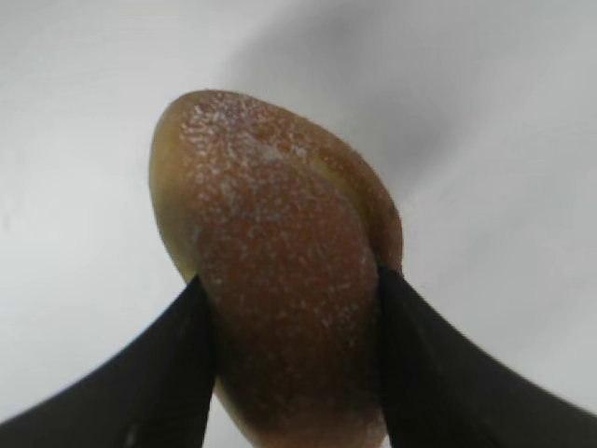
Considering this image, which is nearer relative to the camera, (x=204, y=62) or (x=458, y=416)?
(x=458, y=416)

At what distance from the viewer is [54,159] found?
21.7cm

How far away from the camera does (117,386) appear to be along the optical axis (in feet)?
0.231

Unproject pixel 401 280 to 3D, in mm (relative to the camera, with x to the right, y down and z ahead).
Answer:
(24, 18, 111)

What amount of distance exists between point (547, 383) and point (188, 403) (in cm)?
32.5

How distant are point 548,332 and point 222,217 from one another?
0.292 m

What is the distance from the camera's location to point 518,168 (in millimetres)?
270

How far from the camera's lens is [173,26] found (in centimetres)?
21.2

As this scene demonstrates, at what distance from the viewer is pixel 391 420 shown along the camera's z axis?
101 millimetres

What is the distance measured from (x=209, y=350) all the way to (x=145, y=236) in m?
0.149

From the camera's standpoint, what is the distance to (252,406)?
108mm

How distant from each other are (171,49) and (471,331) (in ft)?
0.811

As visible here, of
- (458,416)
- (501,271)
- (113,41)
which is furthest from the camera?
(501,271)

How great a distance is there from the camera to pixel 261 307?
10.1 cm

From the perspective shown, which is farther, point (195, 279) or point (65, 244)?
point (65, 244)

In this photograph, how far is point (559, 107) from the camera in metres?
0.265

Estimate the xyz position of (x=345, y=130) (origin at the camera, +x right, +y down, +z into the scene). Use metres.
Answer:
(0.024, -0.041, 0.244)

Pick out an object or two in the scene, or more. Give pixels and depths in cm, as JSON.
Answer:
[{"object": "bread", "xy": [281, 234], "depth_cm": 10.6}]
